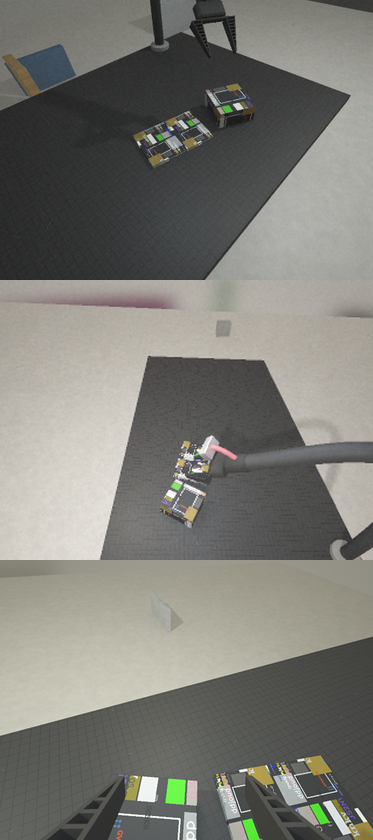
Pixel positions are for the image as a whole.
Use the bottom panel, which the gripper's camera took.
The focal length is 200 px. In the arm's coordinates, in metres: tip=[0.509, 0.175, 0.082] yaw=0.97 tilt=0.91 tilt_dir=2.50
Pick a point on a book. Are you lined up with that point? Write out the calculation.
Book: pixel (299, 791)
Where the gripper would land, going straight down: (178, 834)
Gap right in the image ~ 0.193 m
Gap up in the image ~ 0.067 m
Image right, in the arm's axes = (cos(yaw), sin(yaw)) = (cos(0.97), sin(0.97)) = (0.565, 0.825)
Image up, in the arm's axes = (-sin(yaw), cos(yaw)) = (-0.825, 0.565)
Move = gap right * image right + gap up * image up = 0.193 * (0.565, 0.825) + 0.067 * (-0.825, 0.565) = (0.054, 0.197) m
Goal = tip + move = (0.509, 0.175) + (0.054, 0.197) = (0.563, 0.372) m
Length of the move = sqrt(0.054**2 + 0.197**2) = 0.204 m
Lined up (within 0.02 m)? 0.204 >= 0.02, so no
